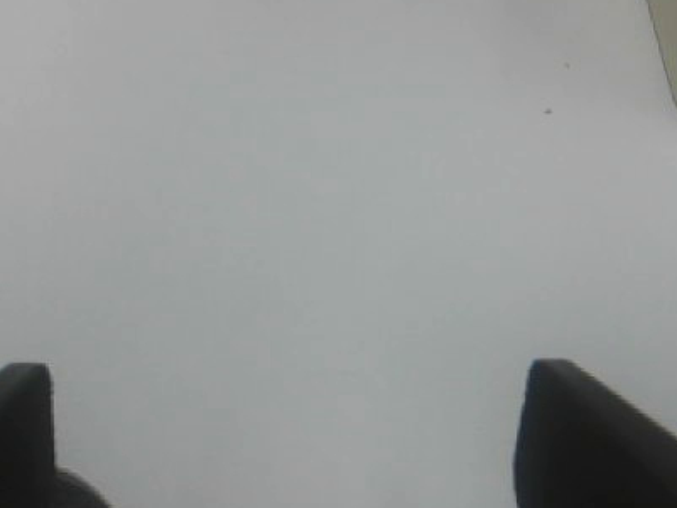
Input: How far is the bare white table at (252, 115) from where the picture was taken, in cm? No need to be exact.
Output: About 39 cm from the camera.
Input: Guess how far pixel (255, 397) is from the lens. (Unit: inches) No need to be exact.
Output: Its depth is about 13 in.
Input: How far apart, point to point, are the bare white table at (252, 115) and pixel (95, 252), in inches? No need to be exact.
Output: 4 in or so.
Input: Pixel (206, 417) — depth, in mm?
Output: Its depth is about 321 mm.
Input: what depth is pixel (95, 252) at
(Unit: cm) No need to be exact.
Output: It's about 35 cm away.
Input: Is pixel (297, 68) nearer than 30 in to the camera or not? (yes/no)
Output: Yes
